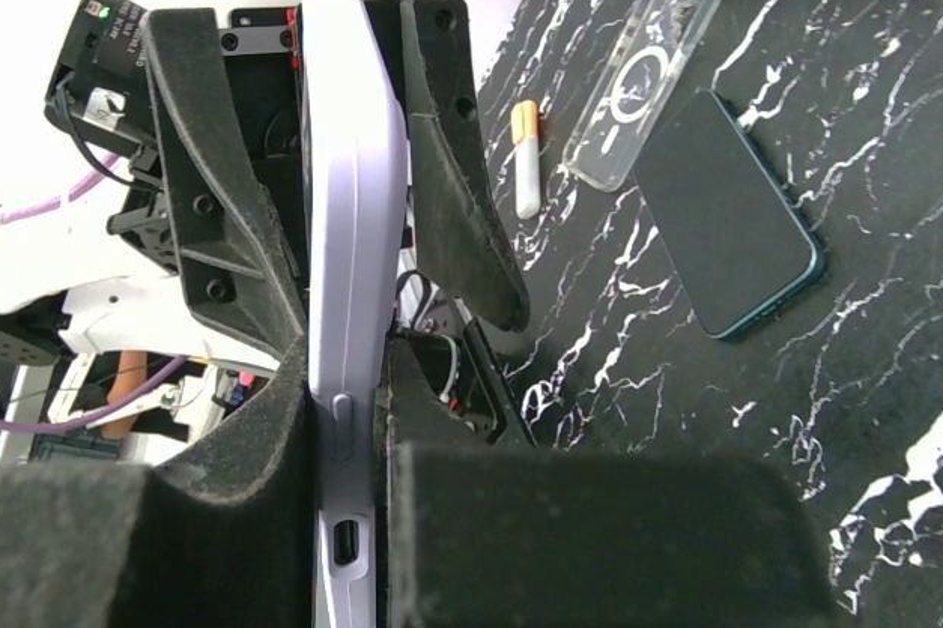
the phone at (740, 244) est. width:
70 mm
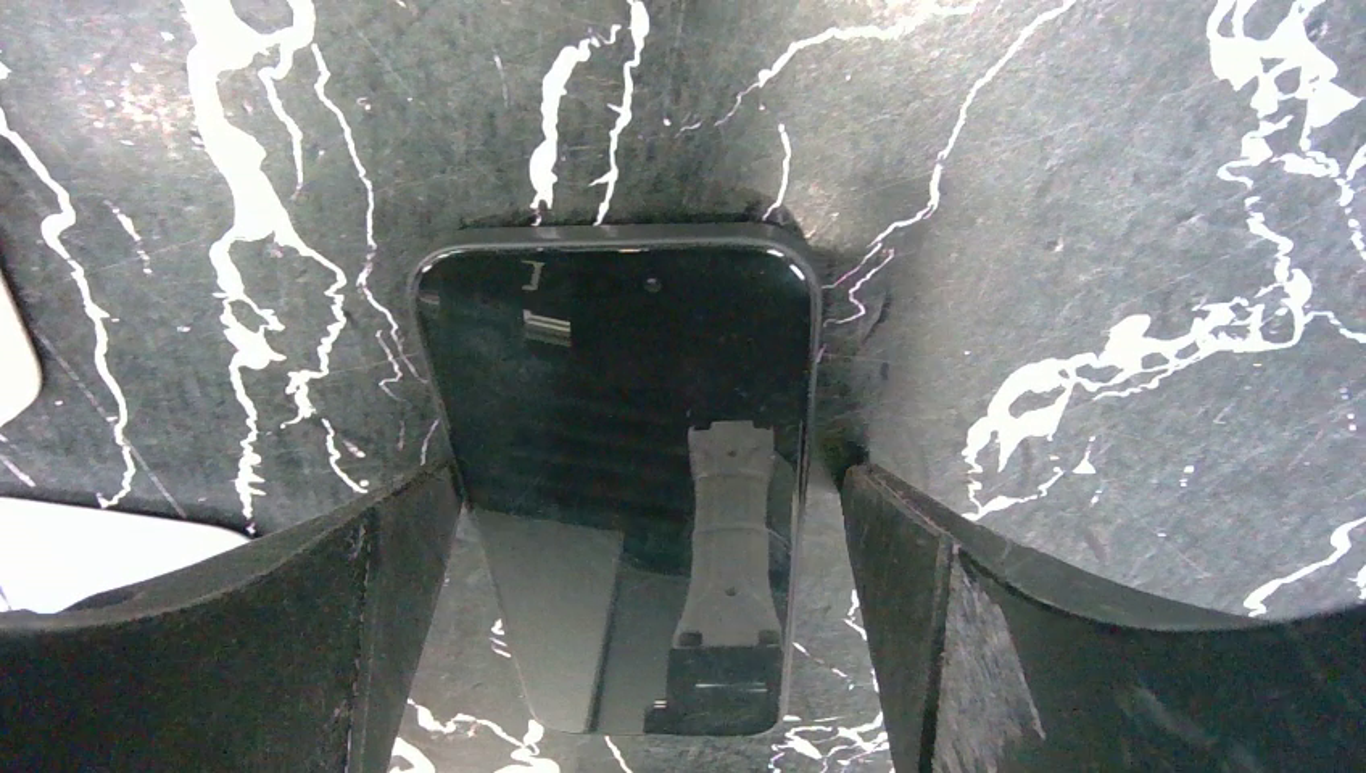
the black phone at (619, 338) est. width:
72 mm
